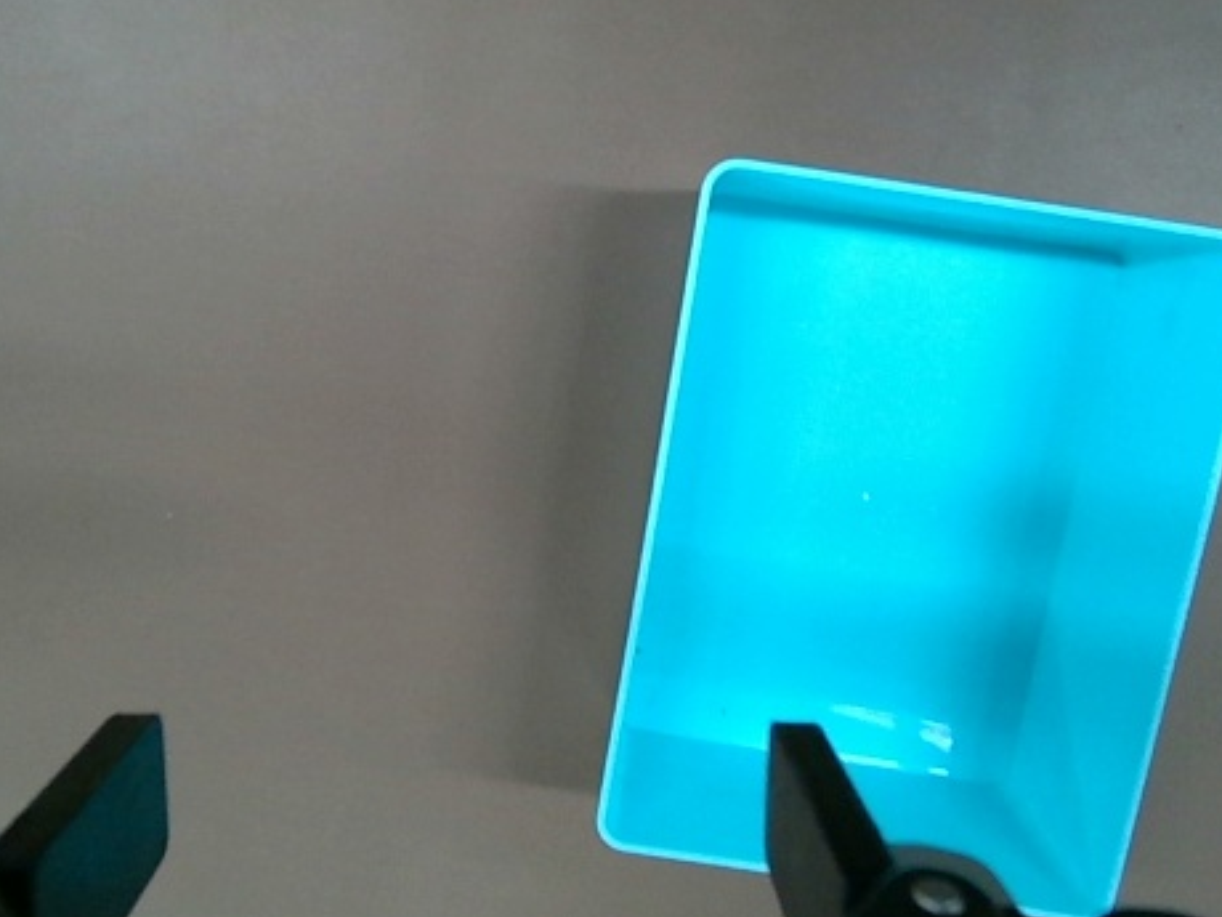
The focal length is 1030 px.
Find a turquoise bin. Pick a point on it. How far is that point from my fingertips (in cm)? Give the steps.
Where the fingertips would meet: at (475, 740), depth ≈ 16.4 cm
Turquoise bin: at (952, 407), depth ≈ 52.6 cm
Ahead = object depth - fingertip depth = 52.6 - 16.4 = 36.2 cm
Right of the fingertips ≈ 22.0 cm
Down from the fingertips ≈ -3.8 cm
Straight-line distance = √(ahead² + right² + down²) = √(36.2² + 22.0² + (-3.8)²) = 42.5 cm
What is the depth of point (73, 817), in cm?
12.1
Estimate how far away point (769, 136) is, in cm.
51.4
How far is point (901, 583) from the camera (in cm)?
54.0
